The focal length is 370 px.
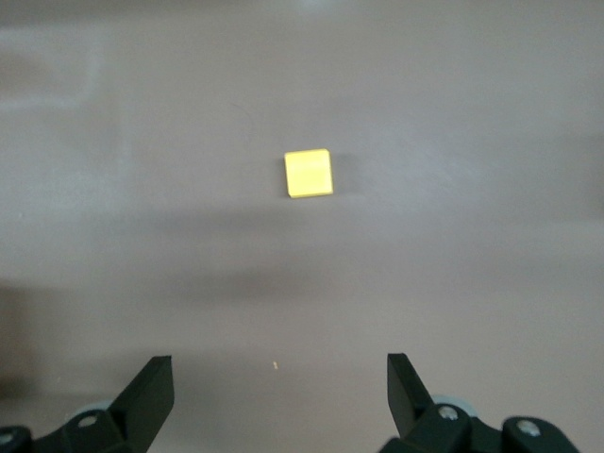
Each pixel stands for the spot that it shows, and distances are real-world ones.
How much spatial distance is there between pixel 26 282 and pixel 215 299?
0.876 feet

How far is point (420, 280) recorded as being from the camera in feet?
1.495

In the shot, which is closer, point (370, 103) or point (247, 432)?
point (370, 103)

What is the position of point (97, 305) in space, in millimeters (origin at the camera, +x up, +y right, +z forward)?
(-105, -280, 491)

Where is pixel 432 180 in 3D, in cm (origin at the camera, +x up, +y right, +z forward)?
(5.8, 15.7, 44.7)

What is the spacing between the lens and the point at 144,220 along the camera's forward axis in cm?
47.9

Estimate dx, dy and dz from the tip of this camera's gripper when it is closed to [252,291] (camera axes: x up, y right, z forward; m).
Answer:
(-0.022, -0.056, 0.310)

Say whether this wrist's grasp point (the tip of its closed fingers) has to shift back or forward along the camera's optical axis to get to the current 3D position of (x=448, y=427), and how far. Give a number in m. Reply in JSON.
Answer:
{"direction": "back", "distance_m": 0.066}

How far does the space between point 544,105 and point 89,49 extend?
0.574 metres

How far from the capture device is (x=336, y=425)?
47.5 cm

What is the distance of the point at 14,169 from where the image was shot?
0.488m

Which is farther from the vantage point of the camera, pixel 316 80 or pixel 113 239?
pixel 113 239

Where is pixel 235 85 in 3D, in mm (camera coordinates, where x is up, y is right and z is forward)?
(180, -87, 459)

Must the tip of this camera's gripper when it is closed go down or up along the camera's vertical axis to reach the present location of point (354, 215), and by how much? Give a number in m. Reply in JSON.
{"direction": "up", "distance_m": 0.075}

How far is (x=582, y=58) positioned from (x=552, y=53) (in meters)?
0.034

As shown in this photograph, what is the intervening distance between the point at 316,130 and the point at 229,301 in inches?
9.67

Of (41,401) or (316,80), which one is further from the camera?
(41,401)

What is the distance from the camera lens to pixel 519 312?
0.448 m

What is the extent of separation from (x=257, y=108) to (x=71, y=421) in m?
0.411

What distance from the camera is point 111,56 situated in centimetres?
46.9

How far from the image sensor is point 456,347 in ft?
1.499

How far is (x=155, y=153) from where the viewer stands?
0.472 m

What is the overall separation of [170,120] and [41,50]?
0.652 ft

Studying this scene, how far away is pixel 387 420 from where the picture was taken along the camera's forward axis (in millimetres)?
469

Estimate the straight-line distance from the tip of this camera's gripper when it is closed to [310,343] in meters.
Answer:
0.321
